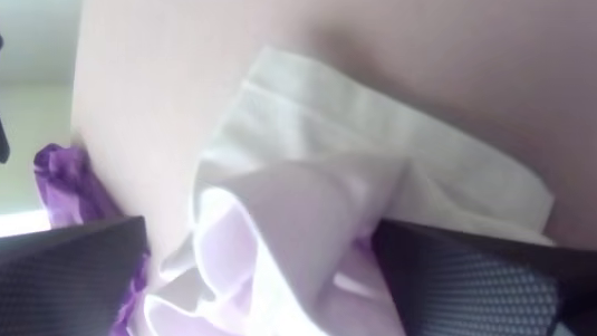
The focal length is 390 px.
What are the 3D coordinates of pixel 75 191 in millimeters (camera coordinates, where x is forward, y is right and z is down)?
(426, -279, 35)

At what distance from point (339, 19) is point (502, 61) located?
90mm

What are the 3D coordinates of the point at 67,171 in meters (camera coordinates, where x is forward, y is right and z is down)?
(0.451, -0.308, 0.011)

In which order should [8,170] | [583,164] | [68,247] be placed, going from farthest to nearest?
[8,170] → [583,164] → [68,247]

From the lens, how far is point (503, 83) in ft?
0.49

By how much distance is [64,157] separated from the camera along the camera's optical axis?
1.495ft

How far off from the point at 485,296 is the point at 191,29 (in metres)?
0.28

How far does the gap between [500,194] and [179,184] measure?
25.1cm

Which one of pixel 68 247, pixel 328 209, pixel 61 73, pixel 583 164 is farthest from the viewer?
pixel 61 73

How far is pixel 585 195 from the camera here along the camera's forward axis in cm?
13.1

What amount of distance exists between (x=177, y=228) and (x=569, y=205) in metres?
0.30

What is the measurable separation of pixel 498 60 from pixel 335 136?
0.08 meters

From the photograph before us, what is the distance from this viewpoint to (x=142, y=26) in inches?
12.78

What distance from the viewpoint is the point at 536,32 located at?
0.441 ft

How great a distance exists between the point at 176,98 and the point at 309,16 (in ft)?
0.47

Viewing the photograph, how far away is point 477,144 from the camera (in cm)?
15.4

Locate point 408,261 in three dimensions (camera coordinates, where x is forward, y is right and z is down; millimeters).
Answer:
(93, 28, 24)

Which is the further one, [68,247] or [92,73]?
[92,73]

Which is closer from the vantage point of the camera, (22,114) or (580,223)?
(580,223)

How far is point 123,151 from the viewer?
0.38 m

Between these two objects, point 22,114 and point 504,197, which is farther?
point 22,114

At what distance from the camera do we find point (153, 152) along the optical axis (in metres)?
0.34

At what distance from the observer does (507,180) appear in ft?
0.48
